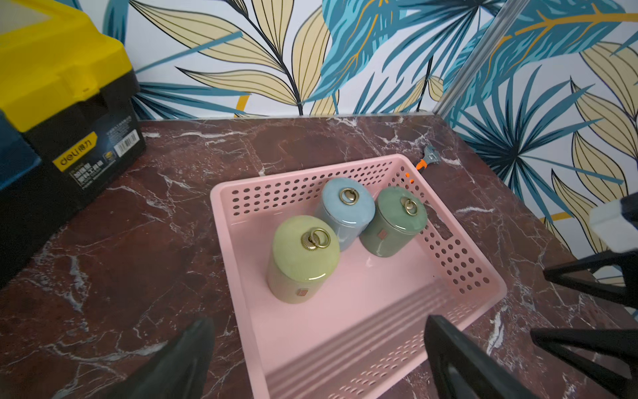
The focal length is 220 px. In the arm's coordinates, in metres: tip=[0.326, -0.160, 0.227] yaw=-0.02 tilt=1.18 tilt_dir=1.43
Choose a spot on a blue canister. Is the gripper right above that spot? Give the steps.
Blue canister: at (346, 205)
Where the gripper would land: (265, 370)
Error right in the picture ~ 0.074 m
Error up in the picture ~ 0.162 m
Picture right, in the arm's axes = (cos(yaw), sin(yaw)) = (cos(-0.02), sin(-0.02)) = (1.000, -0.020)
Picture up, in the arm's axes = (-sin(yaw), cos(yaw)) = (0.020, 1.000)
Move = error right * picture right + error up * picture up = 0.074 * (1.000, -0.020) + 0.162 * (0.020, 1.000) = (0.077, 0.161) m
Goal = tip + move = (0.326, -0.160) + (0.077, 0.161) = (0.403, 0.001) m
Length of the move = sqrt(0.077**2 + 0.161**2) = 0.178 m
Lined up (within 0.02 m)? 0.178 >= 0.02, so no
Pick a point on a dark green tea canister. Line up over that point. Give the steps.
Dark green tea canister: at (399, 219)
Where the gripper would land: (265, 370)
Error right in the picture ~ 0.156 m
Error up in the picture ~ 0.158 m
Picture right, in the arm's axes = (cos(yaw), sin(yaw)) = (cos(-0.02), sin(-0.02)) = (1.000, -0.020)
Picture up, in the arm's axes = (-sin(yaw), cos(yaw)) = (0.020, 1.000)
Move = error right * picture right + error up * picture up = 0.156 * (1.000, -0.020) + 0.158 * (0.020, 1.000) = (0.159, 0.155) m
Goal = tip + move = (0.326, -0.160) + (0.159, 0.155) = (0.485, -0.005) m
Length of the move = sqrt(0.159**2 + 0.155**2) = 0.222 m
Already lined up (within 0.02 m)? 0.222 >= 0.02, so no
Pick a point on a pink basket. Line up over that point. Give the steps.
Pink basket: at (335, 346)
Where the gripper would land: (265, 370)
Error right in the picture ~ 0.085 m
Error up in the picture ~ 0.024 m
Picture right, in the arm's axes = (cos(yaw), sin(yaw)) = (cos(-0.02), sin(-0.02)) = (1.000, -0.020)
Picture up, in the arm's axes = (-sin(yaw), cos(yaw)) = (0.020, 1.000)
Move = error right * picture right + error up * picture up = 0.085 * (1.000, -0.020) + 0.024 * (0.020, 1.000) = (0.085, 0.022) m
Goal = tip + move = (0.326, -0.160) + (0.085, 0.022) = (0.411, -0.138) m
Length of the move = sqrt(0.085**2 + 0.022**2) = 0.088 m
Already lined up (within 0.02 m)? 0.088 >= 0.02, so no
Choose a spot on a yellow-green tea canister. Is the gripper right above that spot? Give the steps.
Yellow-green tea canister: at (304, 256)
Where the gripper would land: (265, 370)
Error right in the picture ~ 0.019 m
Error up in the picture ~ 0.087 m
Picture right, in the arm's axes = (cos(yaw), sin(yaw)) = (cos(-0.02), sin(-0.02)) = (1.000, -0.020)
Picture up, in the arm's axes = (-sin(yaw), cos(yaw)) = (0.020, 1.000)
Move = error right * picture right + error up * picture up = 0.019 * (1.000, -0.020) + 0.087 * (0.020, 1.000) = (0.021, 0.087) m
Goal = tip + move = (0.326, -0.160) + (0.021, 0.087) = (0.347, -0.073) m
Length of the move = sqrt(0.021**2 + 0.087**2) = 0.089 m
Lined up (within 0.02 m)? 0.089 >= 0.02, so no
